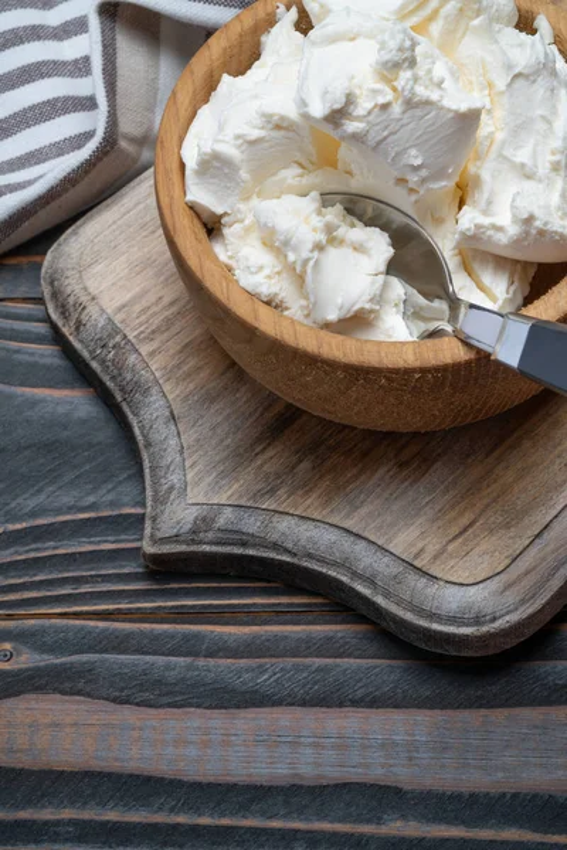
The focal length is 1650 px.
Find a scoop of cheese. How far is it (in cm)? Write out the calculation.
Pixel: (322, 267)
Endpoints: (226, 218), (438, 323)
Size in the image = sqrt((438 - 226)^2 + (323 - 218)^2) = 237 px
Real size: about 6.3 cm
Depth = focal length * real size / size in the image = 1650 * 6.3 / 237 = 43.9 cm
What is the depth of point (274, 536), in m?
0.481
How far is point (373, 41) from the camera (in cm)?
43.5
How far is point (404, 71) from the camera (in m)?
0.425
